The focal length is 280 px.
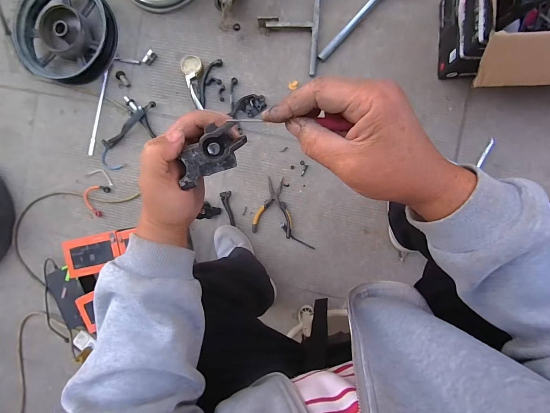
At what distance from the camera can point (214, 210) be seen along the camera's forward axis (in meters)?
0.76

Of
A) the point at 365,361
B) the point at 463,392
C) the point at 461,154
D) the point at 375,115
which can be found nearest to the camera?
the point at 375,115

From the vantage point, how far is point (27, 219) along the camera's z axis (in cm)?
83.1

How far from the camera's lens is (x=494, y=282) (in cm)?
22.0

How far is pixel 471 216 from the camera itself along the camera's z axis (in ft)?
0.64

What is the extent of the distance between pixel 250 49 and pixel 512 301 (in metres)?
0.77

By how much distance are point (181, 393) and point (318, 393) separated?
5.22 inches

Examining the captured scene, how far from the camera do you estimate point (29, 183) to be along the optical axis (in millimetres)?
819

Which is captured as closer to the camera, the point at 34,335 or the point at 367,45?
the point at 367,45

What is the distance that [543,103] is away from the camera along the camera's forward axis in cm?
70.7

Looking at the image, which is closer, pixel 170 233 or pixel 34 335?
pixel 170 233

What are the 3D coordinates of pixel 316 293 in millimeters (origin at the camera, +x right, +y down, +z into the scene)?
(113, 235, 763)

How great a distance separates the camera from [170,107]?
78.6 centimetres

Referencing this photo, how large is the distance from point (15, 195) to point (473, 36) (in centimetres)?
122.4

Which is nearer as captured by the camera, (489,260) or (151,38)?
(489,260)

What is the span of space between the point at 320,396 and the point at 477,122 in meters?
0.76

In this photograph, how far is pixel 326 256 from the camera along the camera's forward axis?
762 mm

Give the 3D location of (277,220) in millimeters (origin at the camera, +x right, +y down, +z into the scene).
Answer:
(6, 37, 767)

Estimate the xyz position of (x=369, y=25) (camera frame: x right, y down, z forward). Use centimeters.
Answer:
(24.8, -47.2, 74.0)

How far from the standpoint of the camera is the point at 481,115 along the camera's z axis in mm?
715

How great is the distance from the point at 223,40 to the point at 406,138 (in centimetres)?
74.0

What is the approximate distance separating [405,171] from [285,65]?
67.3cm

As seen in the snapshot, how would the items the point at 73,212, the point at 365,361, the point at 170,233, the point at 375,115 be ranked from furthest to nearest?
the point at 73,212 > the point at 170,233 > the point at 365,361 > the point at 375,115
